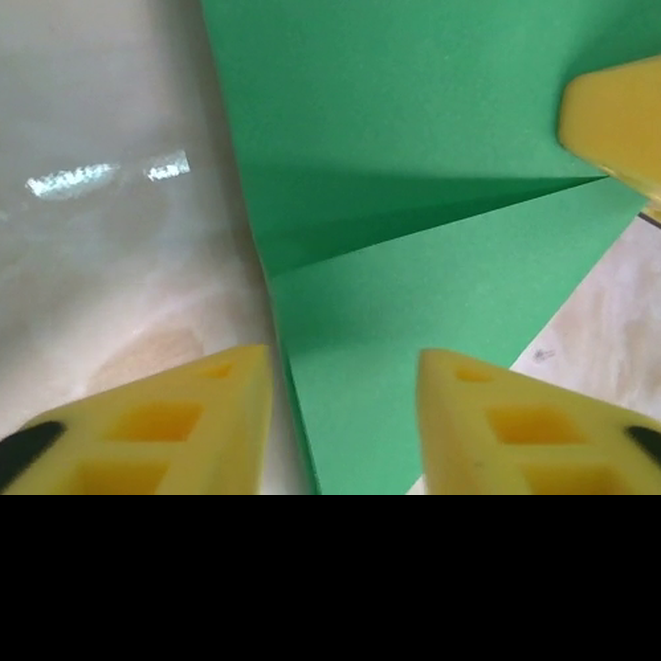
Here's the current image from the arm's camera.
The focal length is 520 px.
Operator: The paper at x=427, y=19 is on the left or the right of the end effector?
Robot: right
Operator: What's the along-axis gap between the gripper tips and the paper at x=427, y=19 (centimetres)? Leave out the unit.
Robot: 6.1
